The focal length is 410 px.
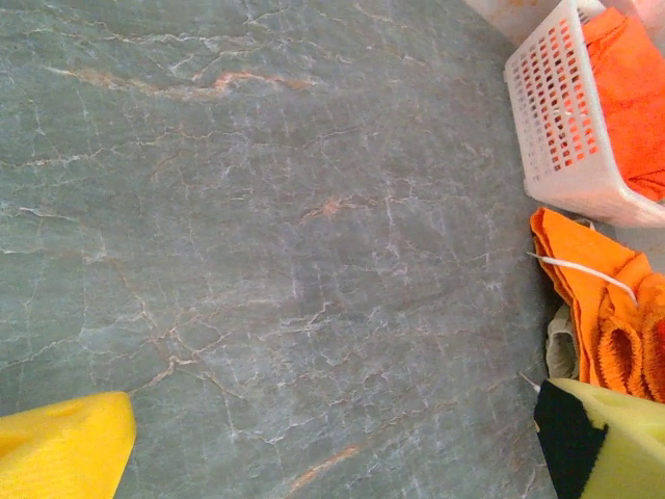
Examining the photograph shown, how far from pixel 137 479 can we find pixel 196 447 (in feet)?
0.098

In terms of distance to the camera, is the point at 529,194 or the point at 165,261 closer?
the point at 165,261

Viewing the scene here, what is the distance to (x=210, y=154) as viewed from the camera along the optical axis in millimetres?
257

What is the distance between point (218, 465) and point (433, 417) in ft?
0.572

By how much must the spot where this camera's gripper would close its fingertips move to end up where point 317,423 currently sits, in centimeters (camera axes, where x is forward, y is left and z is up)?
(16.4, 0.8, -7.5)

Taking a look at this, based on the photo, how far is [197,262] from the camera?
0.236 metres

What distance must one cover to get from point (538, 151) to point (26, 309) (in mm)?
499

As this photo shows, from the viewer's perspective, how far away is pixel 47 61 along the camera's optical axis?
0.698 ft

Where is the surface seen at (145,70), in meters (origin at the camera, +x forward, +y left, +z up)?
(0.244, 0.109, 0.108)

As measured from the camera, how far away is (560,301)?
48.3 cm

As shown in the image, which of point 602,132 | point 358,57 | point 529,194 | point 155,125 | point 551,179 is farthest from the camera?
point 529,194

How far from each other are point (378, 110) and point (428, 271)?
0.150 meters

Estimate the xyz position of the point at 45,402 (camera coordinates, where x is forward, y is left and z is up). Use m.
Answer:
(0.180, 0.126, -0.068)

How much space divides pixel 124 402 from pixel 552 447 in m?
0.095

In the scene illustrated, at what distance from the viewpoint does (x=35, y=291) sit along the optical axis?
187mm

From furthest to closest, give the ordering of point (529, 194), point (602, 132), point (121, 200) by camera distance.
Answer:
point (529, 194) → point (602, 132) → point (121, 200)

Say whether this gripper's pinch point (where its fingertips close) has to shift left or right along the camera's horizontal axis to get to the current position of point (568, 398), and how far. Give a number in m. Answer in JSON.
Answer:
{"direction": "right", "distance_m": 0.047}

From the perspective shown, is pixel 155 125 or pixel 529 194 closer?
pixel 155 125

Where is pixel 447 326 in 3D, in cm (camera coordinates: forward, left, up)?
(35.2, -10.3, -6.6)

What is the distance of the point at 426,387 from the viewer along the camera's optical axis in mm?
321

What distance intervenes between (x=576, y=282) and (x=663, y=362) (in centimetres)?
10.1

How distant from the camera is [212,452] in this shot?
217 millimetres

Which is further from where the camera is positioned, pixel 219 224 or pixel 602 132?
pixel 602 132

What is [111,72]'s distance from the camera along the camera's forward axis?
0.759 feet

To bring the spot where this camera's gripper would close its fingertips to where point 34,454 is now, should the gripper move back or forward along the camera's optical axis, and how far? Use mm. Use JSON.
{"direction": "back", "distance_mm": 28}

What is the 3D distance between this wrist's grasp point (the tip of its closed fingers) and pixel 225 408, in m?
0.154

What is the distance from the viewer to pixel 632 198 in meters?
0.409
